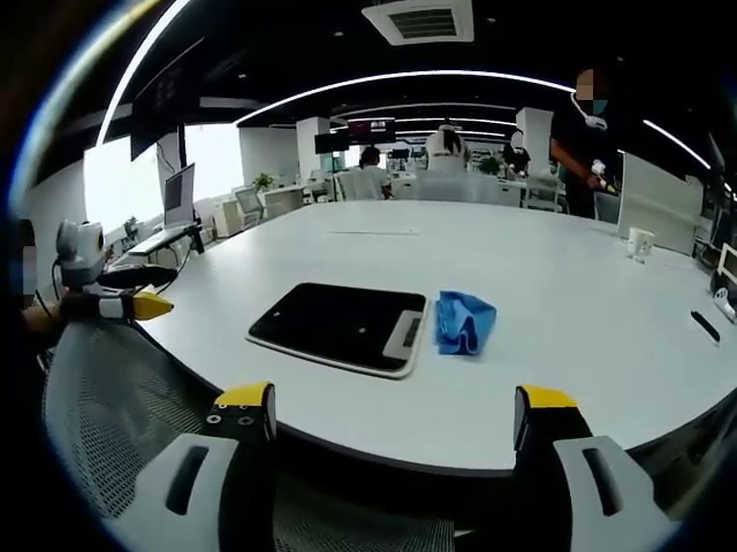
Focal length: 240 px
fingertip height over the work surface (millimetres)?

88 mm.

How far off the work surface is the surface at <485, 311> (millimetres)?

17 mm.

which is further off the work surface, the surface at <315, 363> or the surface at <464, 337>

The surface at <464, 337>.

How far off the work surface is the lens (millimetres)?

195 mm.

